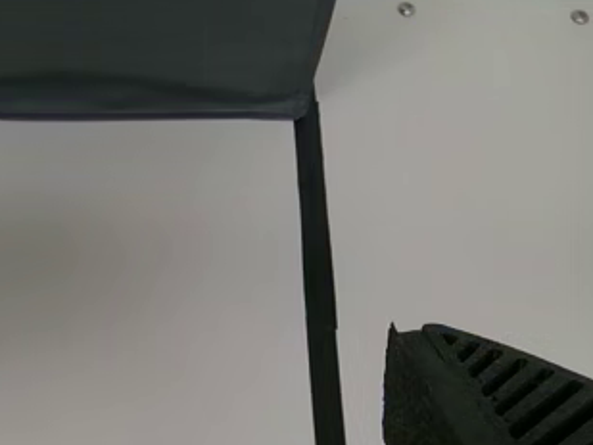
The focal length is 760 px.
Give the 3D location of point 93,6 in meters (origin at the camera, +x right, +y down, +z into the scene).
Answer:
(-0.119, -0.125, 0.440)

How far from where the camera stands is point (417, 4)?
63.7cm

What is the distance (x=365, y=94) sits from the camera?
0.581m

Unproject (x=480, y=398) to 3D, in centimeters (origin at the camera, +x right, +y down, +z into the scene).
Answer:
(2.3, 2.2, 9.6)

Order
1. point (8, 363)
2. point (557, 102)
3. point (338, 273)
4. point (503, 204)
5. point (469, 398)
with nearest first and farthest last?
point (469, 398)
point (8, 363)
point (338, 273)
point (503, 204)
point (557, 102)

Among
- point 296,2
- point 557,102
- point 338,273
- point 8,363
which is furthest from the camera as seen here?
point 557,102

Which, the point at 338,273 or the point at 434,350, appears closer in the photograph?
the point at 434,350

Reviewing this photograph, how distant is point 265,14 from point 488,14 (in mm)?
246

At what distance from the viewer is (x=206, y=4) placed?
454 millimetres

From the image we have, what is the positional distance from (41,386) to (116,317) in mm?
63

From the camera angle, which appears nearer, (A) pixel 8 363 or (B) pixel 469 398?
(B) pixel 469 398

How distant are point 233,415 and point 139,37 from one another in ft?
0.779

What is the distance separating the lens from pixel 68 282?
461mm

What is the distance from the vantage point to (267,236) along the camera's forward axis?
50.4cm

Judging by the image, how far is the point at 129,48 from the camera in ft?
1.561

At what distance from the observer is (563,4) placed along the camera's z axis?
66.4 centimetres

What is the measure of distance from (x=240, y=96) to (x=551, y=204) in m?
0.229

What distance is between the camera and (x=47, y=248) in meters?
0.471

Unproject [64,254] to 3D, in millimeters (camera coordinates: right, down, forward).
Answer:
(-149, 20, 471)

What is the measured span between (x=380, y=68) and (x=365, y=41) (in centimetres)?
2.8

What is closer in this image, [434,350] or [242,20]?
[434,350]

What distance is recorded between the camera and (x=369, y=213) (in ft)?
1.730

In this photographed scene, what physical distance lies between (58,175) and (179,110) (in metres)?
0.096
